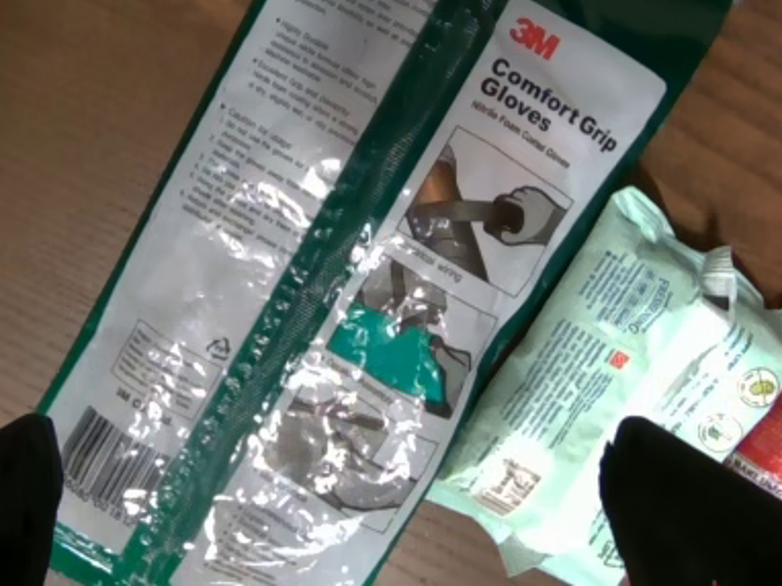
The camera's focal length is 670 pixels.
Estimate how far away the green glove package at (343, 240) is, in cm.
22.5
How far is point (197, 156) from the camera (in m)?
0.226
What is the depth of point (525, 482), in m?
0.222
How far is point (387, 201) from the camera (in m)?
0.216
